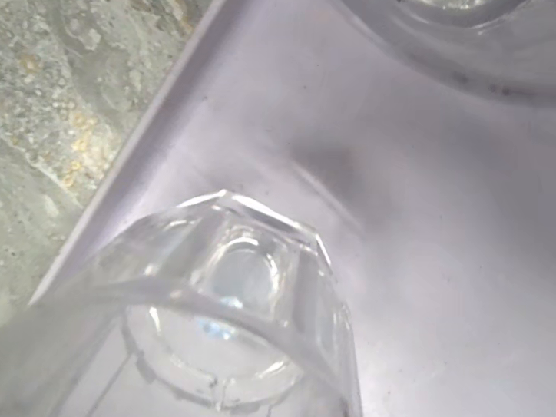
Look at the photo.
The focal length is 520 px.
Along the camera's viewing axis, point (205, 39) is 0.156 m out.
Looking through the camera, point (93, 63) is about 0.166 m away.
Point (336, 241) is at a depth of 0.163 m.
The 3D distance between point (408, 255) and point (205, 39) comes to 0.087 m.
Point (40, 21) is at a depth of 0.166 m.
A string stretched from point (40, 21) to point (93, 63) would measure 0.019 m.
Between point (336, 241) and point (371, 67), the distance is 0.051 m.
